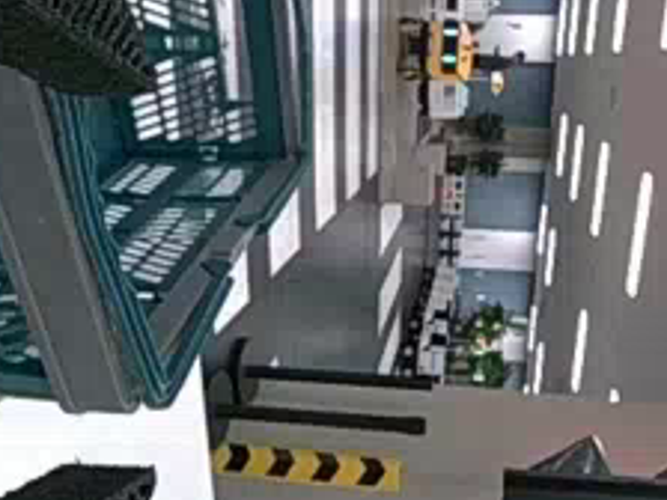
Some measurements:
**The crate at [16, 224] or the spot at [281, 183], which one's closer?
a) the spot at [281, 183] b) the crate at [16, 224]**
b

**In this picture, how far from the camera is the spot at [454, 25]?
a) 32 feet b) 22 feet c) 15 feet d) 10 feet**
b

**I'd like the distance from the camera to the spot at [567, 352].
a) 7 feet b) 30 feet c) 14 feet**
b

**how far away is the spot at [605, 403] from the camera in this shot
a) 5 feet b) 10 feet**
b

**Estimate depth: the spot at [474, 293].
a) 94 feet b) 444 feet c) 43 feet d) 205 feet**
c

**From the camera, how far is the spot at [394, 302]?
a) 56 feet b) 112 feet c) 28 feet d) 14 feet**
c

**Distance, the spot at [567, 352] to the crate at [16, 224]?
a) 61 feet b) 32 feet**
b

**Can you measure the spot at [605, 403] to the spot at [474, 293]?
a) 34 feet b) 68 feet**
a

